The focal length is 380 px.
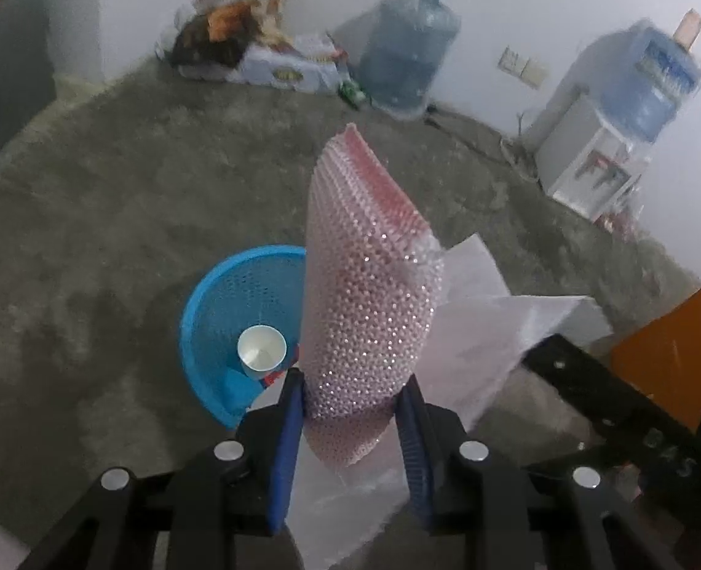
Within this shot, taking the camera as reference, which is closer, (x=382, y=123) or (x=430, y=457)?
(x=430, y=457)

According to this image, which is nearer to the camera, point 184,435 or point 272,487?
point 272,487

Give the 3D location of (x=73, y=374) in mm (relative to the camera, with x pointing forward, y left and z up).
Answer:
(497, 463, -147)

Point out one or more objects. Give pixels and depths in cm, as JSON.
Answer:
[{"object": "paper cup", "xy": [261, 348], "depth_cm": 53.4}, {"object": "concrete floor", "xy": [67, 244], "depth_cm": 60.5}]

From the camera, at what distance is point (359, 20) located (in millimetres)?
1089

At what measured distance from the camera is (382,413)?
0.365 ft

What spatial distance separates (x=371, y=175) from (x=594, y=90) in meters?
1.462

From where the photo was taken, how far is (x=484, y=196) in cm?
106.4

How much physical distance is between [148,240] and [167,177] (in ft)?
0.587

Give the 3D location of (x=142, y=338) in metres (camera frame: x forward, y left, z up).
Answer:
(0.574, 0.355, -0.089)

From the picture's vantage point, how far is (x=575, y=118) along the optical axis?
1.097 metres

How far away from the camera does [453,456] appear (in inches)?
2.96

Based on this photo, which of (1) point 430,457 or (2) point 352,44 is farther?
(2) point 352,44

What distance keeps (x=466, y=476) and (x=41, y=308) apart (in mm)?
749

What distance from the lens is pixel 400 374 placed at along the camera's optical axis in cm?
10.1

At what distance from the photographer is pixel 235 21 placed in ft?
2.792

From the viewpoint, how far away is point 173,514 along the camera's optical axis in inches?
2.36

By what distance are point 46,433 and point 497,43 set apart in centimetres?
160.6
